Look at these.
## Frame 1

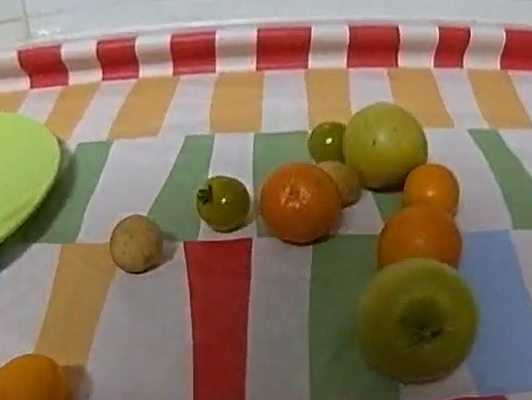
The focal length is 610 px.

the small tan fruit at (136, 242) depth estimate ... 29 centimeters.
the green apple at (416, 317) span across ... 5 centimeters.
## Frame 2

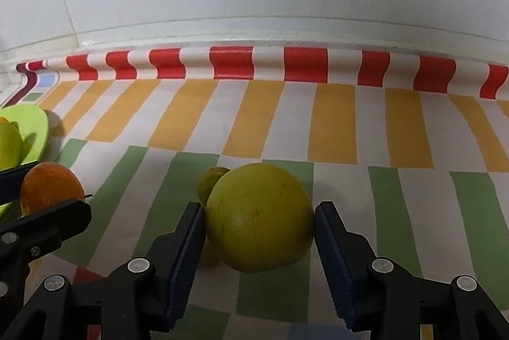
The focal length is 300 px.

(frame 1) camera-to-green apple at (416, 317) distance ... 23 centimeters.
